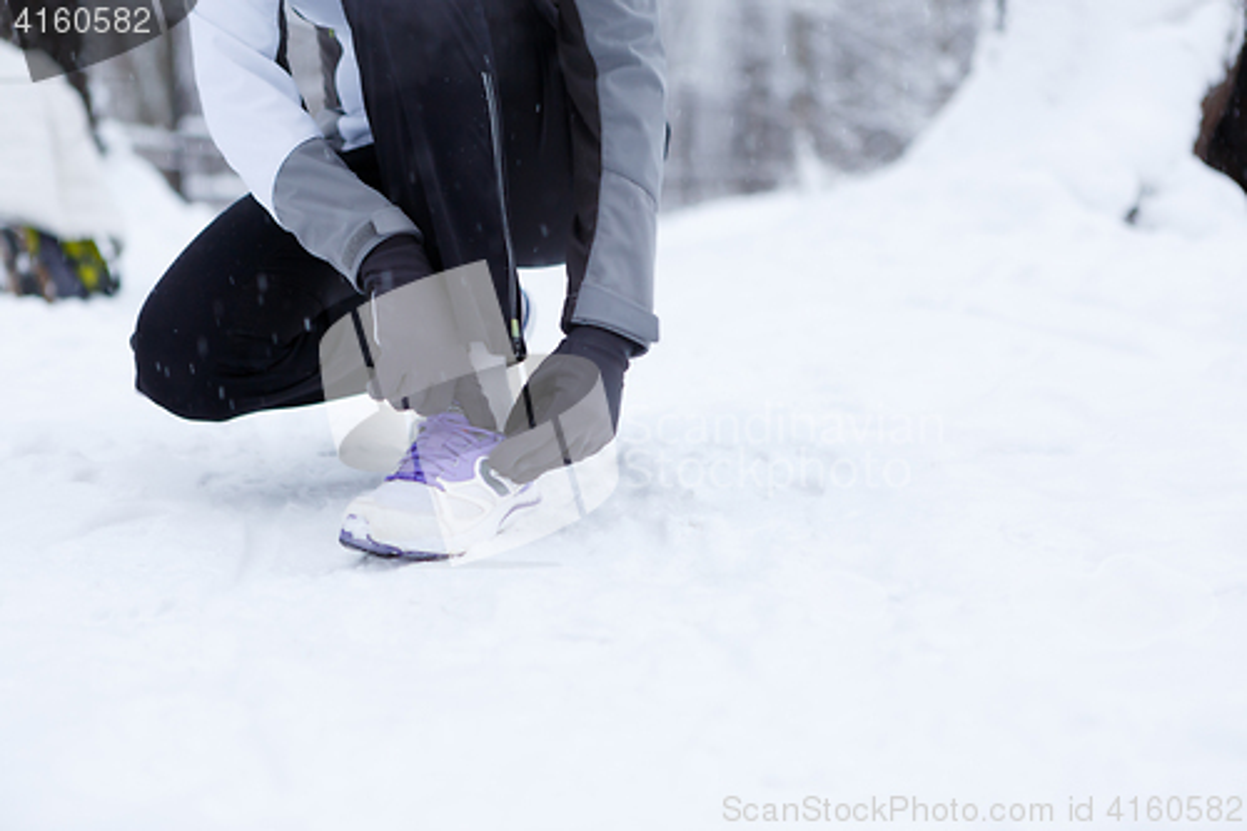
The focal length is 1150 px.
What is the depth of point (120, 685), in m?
0.787
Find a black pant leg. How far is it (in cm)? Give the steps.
Location: (238, 320)
Edge pixels: (160, 405), (357, 165)
Span in the image = √((357 - 160)² + (405 - 165)²) = 310 px
Actual span ≈ 32.7 cm
Distance from the camera = focal length · actual span / span in the image = 1150 · 32.7 / 310 = 121.3 cm
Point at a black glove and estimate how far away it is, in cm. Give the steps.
Location: (417, 335)
Edge pixels: (382, 243), (442, 410)
Span in the image = √((442 - 382)² + (410 - 243)²) = 177 px
Actual span ≈ 15.8 cm
Distance from the camera = focal length · actual span / span in the image = 1150 · 15.8 / 177 = 102.7 cm
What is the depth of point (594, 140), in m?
1.085
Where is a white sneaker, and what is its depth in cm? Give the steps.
Location: (437, 497)
Edge pixels: (345, 545), (502, 437)
Span in the image = √((502 - 345)² + (545 - 437)²) = 191 px
Actual span ≈ 16.7 cm
Distance from the camera = focal length · actual span / span in the image = 1150 · 16.7 / 191 = 100.5 cm
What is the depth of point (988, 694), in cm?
78.5
